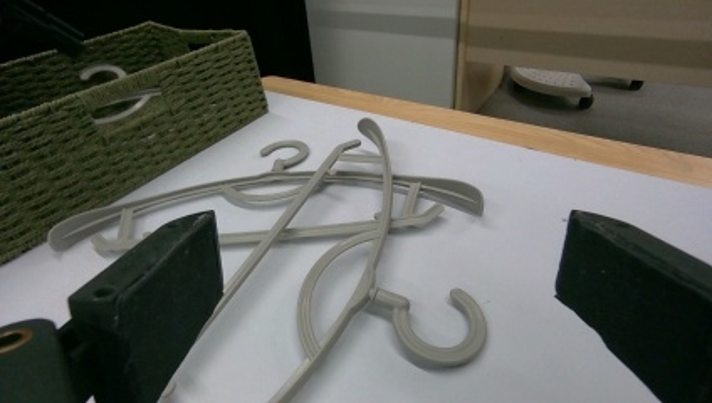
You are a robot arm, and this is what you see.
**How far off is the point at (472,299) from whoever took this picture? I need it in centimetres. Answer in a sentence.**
Measured from the camera, the point at (472,299) is 26.5 cm away.

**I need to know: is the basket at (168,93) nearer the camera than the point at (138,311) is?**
no

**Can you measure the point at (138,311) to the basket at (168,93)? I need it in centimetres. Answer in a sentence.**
From the point at (138,311) to the basket at (168,93) it is 44.9 cm.

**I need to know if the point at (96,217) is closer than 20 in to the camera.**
yes

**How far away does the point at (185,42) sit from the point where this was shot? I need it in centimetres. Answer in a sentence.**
In this image, the depth of the point at (185,42) is roughly 59.3 cm.

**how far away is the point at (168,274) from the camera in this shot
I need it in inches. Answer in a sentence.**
The point at (168,274) is at a depth of 2.8 in.

